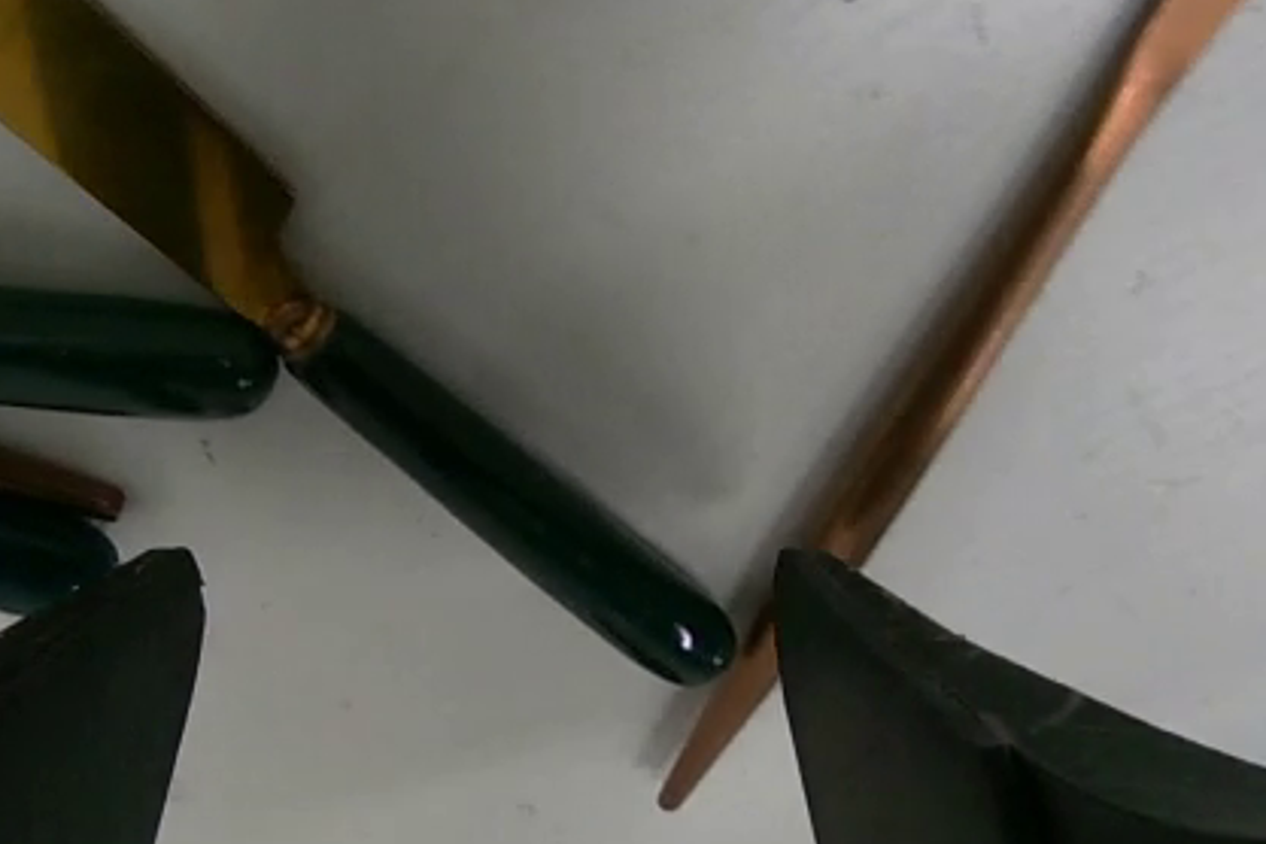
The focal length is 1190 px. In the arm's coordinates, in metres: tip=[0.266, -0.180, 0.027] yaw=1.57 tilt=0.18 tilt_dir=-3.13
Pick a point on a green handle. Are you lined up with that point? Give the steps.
Green handle: at (547, 526)
Going straight down, the gripper lands at: (479, 535)
Gap right in the image ≈ 0.009 m
Gap up in the image ≈ 0.001 m
Image right, in the arm's axes = (cos(yaw), sin(yaw)) = (cos(1.57), sin(1.57)) = (0.001, 1.000)
Image up, in the arm's axes = (-sin(yaw), cos(yaw)) = (-1.000, 0.001)
Move = gap right × image right + gap up × image up = 0.009 × (0.001, 1.000) + 0.001 × (-1.000, 0.001) = (-0.001, 0.009) m
Goal = tip + move = (0.266, -0.180) + (-0.001, 0.009) = (0.265, -0.171) m
Length of the move = √((-0.001)² + 0.009²) = 0.009 m
Lined up (within 0.02 m)? 0.009 < 0.02, so yes
